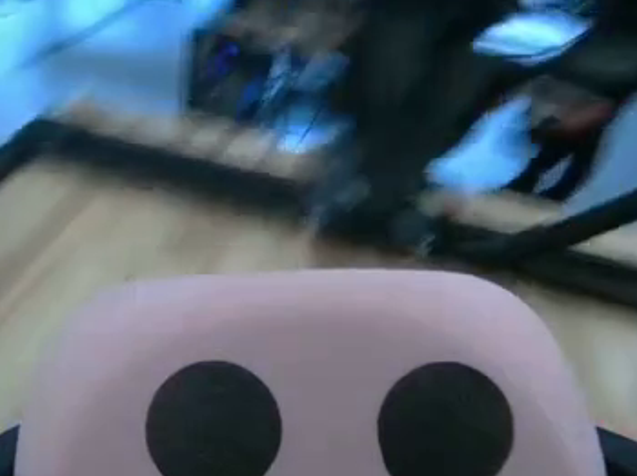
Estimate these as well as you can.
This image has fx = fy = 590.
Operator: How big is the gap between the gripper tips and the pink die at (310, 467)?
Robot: 4cm
